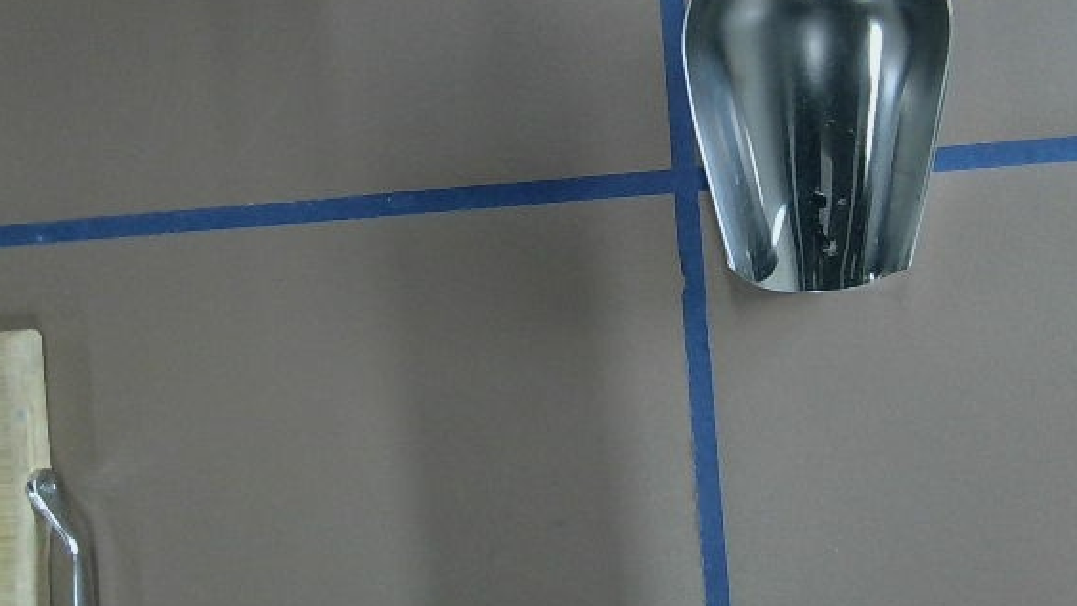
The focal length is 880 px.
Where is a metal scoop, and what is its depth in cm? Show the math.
Pixel: (813, 92)
Opposite edges: (687, 10), (949, 10)
Size in pixels = 949 − 687 = 262 px
True size ≈ 9.3 cm
Distance from the camera = focal length × true size / size in pixels = 880 × 9.3 / 262 = 31.2 cm
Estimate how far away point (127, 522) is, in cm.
38.5
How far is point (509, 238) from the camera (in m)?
0.372
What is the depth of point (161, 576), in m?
0.383
